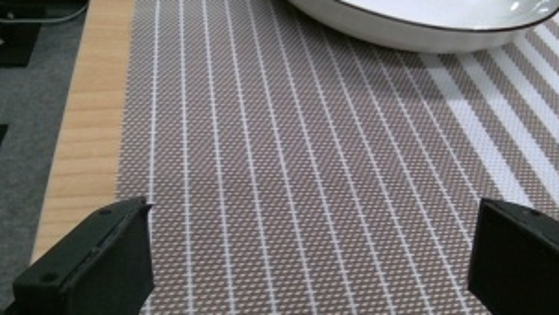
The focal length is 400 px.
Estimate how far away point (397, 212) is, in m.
0.153
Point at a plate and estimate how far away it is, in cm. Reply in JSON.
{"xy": [484, 2], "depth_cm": 25.1}
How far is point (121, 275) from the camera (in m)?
0.079
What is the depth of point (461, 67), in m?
0.215
